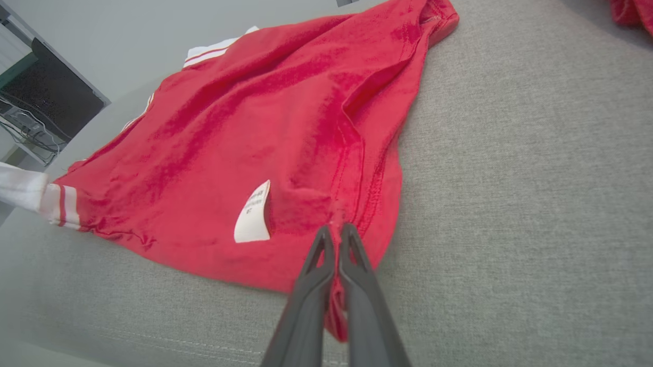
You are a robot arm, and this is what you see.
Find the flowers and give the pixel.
I can't see the flowers here.
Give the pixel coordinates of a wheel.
I can't tell, because I don't see any wheel.
